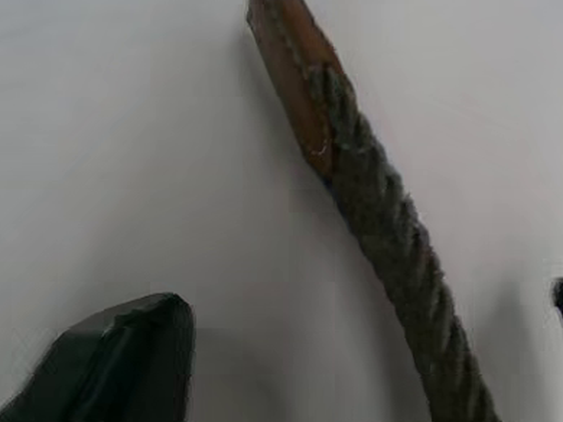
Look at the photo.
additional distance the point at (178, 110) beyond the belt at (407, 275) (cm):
2.7
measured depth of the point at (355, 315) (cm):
10.2
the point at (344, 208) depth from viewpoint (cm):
9.8
